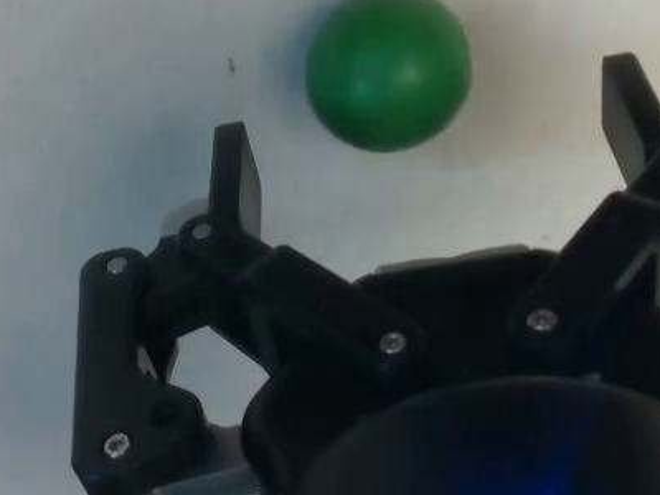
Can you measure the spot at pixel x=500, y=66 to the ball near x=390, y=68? 0.058 m
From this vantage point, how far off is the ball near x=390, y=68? 0.250 m
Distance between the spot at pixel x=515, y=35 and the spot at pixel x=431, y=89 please 0.049 m
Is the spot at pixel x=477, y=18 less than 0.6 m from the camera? Yes
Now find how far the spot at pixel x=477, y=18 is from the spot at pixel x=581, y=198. 0.079 m
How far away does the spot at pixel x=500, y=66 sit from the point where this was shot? 0.296 m
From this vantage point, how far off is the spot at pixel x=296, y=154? 0.315 m
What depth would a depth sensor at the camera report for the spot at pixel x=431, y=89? 0.253 m
